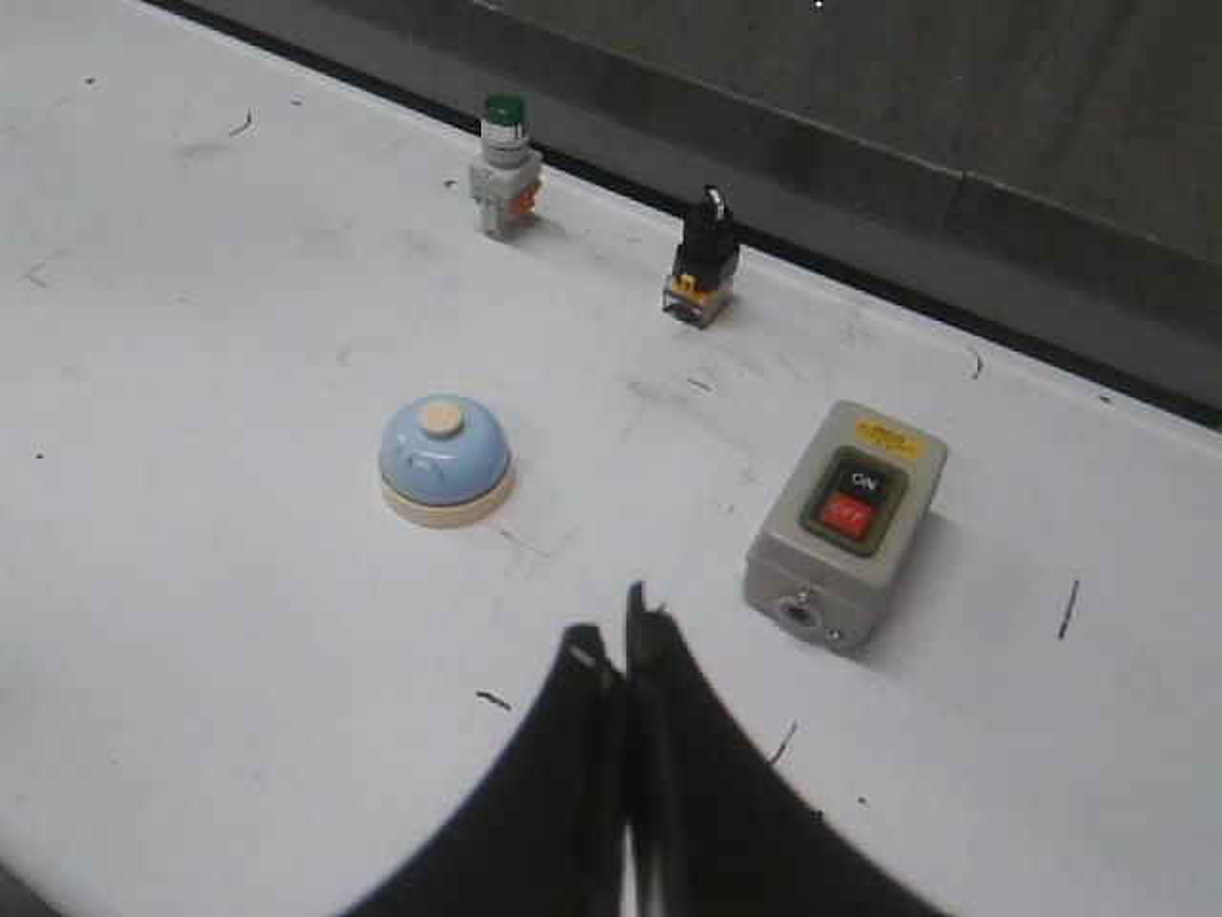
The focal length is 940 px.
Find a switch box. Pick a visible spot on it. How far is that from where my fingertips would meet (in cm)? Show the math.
Where the fingertips would meet: at (629, 694), depth ≈ 11.7 cm
Switch box: at (833, 543), depth ≈ 37.7 cm
Forward = object depth − fingertip depth = 37.7 − 11.7 = 26.0 cm
Right of the fingertips ≈ 8.8 cm
Down from the fingertips ≈ 1.1 cm
Total distance = √(forward² + right² + down²) = √(26.0² + 8.8² + 1.1²) = 27.5 cm
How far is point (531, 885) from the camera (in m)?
0.063
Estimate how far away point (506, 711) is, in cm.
37.3
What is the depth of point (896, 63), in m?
0.572
